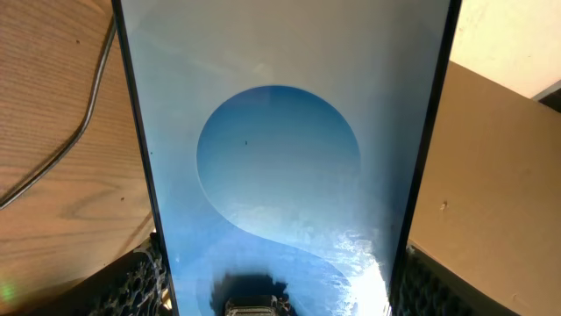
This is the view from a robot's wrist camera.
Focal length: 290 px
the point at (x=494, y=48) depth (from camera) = 55.5 centimeters
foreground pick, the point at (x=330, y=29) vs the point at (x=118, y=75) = The point at (x=330, y=29)
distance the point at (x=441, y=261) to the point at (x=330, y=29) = 72.8 centimeters
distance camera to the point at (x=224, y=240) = 8.4 centimeters
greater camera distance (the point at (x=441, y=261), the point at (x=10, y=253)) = The point at (x=441, y=261)
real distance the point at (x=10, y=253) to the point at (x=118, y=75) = 22.0 centimeters
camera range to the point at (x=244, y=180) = 7.6 centimeters
